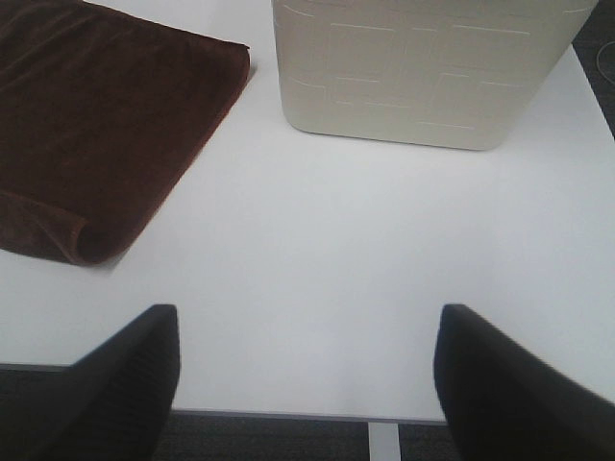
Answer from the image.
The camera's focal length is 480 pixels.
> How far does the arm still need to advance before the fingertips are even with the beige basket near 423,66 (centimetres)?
26.0
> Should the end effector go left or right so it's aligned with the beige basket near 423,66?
right
